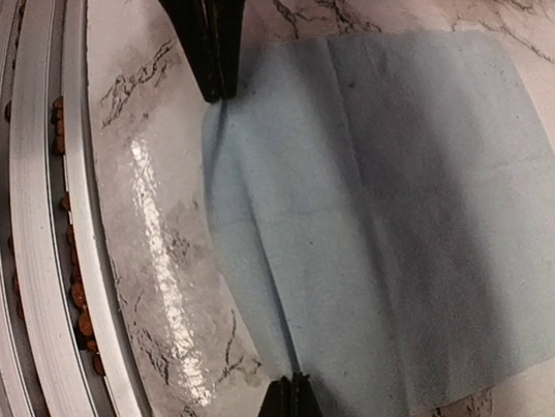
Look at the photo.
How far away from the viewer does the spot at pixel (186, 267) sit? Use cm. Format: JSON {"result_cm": 10.5}
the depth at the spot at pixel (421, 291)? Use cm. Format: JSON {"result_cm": 10.2}
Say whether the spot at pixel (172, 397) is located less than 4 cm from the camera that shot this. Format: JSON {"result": false}
